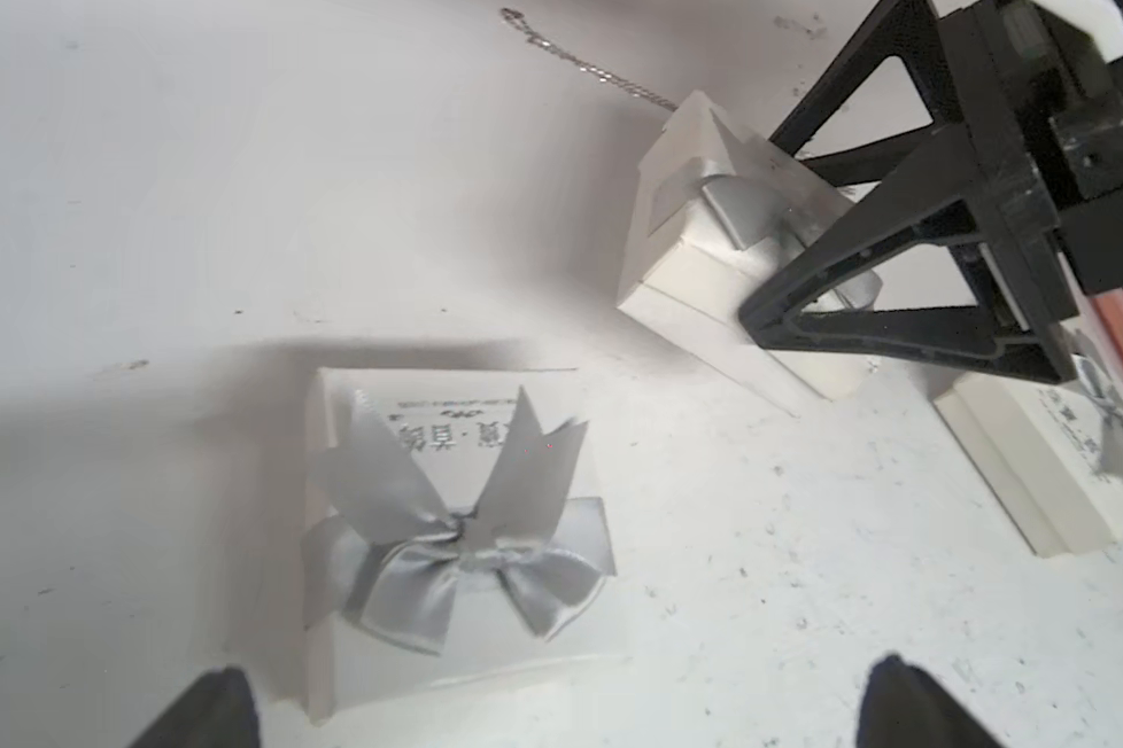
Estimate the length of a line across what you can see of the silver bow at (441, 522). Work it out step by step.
True span ≈ 7.4 cm
Edges: (316, 524), (604, 520)
Apparent span = √((604 − 316)² + (524 − 520)²) = 288 px
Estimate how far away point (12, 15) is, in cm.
25.2
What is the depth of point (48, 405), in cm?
20.1
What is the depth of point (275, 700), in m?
0.190
